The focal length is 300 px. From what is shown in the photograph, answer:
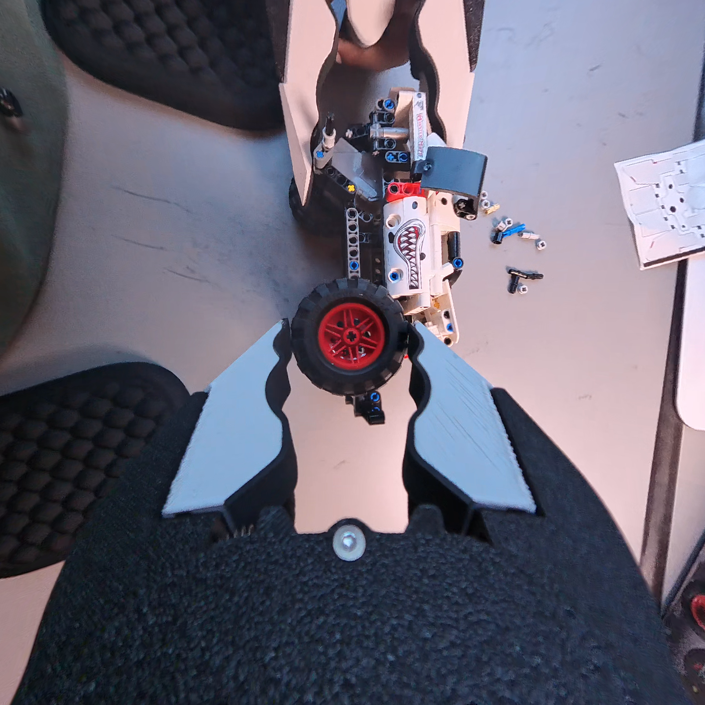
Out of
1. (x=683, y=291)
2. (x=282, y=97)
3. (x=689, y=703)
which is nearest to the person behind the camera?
(x=689, y=703)

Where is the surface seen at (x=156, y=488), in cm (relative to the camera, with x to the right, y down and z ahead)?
(-4.2, 2.9, 6.4)

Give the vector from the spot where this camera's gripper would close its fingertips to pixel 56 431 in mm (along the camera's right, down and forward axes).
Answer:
(-208, 70, 55)

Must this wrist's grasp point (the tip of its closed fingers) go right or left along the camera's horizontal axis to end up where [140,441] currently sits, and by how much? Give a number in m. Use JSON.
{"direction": "left", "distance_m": 0.155}

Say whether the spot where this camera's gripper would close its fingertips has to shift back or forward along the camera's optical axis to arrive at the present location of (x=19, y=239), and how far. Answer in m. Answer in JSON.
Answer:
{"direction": "forward", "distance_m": 0.051}

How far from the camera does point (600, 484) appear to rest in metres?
0.288

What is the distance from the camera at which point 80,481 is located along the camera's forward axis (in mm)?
211

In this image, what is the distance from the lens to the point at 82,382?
212mm

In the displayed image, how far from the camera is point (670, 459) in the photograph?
29.8cm

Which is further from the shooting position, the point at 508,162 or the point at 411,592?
the point at 508,162

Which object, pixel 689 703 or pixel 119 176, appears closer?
pixel 689 703

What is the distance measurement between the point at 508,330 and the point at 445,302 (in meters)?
0.130

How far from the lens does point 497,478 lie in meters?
0.067

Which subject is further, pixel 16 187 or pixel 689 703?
pixel 16 187

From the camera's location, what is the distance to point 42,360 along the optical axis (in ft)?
0.734

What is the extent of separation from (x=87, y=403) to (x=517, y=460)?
0.267m

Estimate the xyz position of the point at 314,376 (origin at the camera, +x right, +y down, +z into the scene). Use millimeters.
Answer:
(-17, 11, 133)

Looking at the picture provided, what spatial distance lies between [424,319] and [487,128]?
21.4 cm

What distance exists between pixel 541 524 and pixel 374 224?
6.98 inches

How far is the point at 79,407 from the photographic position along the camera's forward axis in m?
0.210

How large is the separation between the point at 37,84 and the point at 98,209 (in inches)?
3.08

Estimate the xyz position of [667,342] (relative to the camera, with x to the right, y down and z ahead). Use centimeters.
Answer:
(31.4, -1.0, 29.5)

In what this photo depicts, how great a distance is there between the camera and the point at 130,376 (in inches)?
8.53

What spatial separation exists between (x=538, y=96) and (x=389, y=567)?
38.8 centimetres

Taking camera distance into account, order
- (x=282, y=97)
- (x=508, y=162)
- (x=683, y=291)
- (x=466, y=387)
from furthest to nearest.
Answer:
(x=683, y=291), (x=508, y=162), (x=282, y=97), (x=466, y=387)

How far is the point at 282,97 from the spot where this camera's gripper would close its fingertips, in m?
0.140

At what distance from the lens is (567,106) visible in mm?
276
